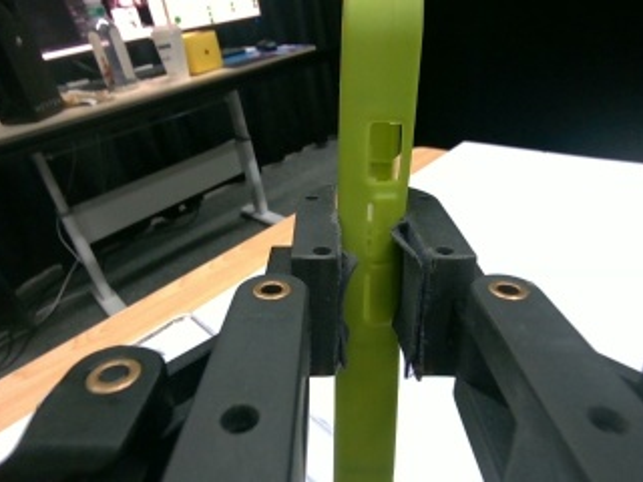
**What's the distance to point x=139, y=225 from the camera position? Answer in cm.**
197.0 centimeters

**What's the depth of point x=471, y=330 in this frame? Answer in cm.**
7.7 centimeters

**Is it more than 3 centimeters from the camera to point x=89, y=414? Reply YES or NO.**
YES

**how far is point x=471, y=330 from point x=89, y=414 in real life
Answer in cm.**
6.1 centimeters

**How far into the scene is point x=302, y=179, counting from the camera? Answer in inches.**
90.1 inches

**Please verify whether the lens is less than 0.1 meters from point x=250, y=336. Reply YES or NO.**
YES

